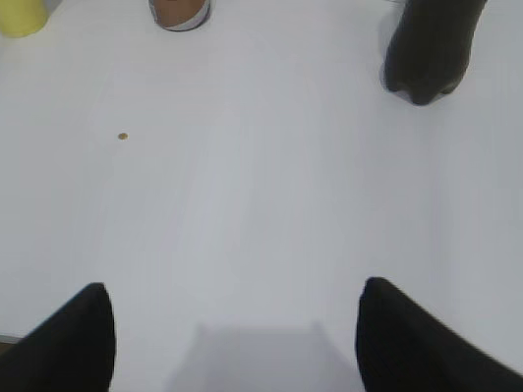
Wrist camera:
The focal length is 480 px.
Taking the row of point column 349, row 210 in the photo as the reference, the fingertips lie below it.
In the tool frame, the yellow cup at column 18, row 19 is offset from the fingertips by 7.3 in to the left, 2.2 in up and 14.5 in forward.
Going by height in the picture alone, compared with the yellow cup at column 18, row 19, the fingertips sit lower.
